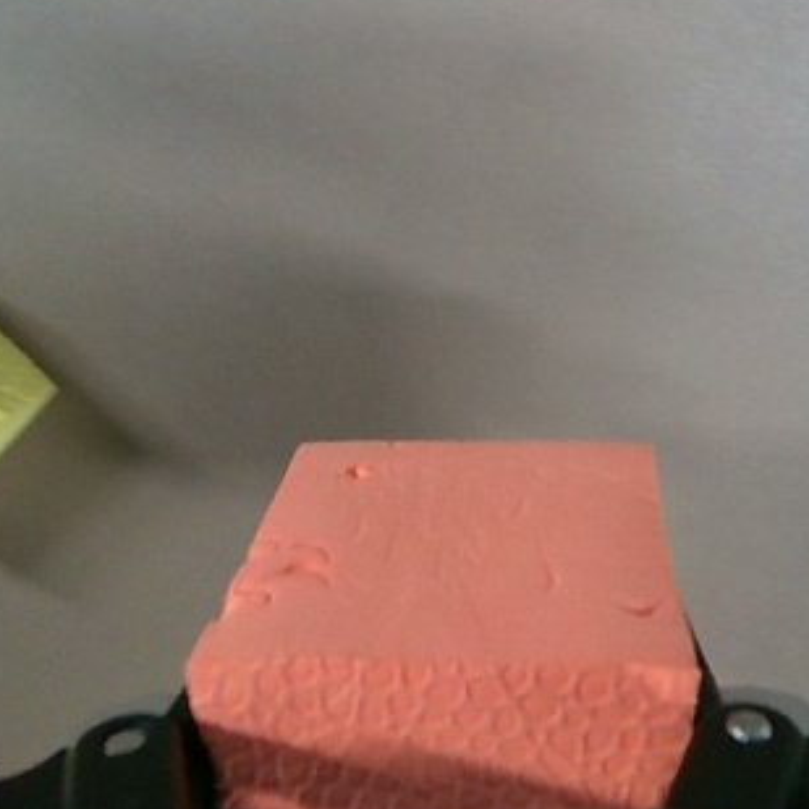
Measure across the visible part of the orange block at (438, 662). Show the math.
Actual size ≈ 5.8 cm
Opposite edges: (189, 662), (695, 662)
Apparent size = 695 − 189 = 506 px
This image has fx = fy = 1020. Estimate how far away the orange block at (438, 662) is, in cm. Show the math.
Distance = focal length × actual size ÷ apparent size = 1020 × 5.8 ÷ 506 = 11.7 cm
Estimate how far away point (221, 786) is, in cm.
12.0
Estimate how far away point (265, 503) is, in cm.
29.6
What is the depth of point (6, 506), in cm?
30.4
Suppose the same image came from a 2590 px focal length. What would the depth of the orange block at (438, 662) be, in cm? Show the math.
Distance = focal length × actual size ÷ apparent size = 2590 × 5.8 ÷ 506 = 29.7 cm
